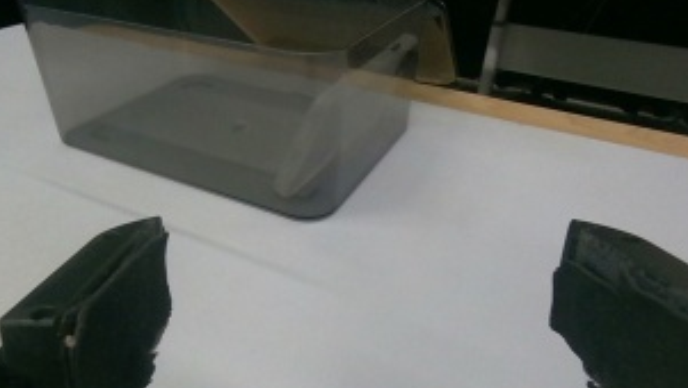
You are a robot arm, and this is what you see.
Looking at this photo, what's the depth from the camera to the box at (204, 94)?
27.2 cm.
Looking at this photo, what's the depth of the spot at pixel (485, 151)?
37.6 cm.
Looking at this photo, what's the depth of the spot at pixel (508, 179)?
34.3 cm.
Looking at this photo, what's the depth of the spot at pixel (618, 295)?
8.0 cm.
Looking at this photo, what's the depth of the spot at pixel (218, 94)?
26.8 cm.
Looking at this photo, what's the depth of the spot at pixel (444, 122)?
41.5 cm.
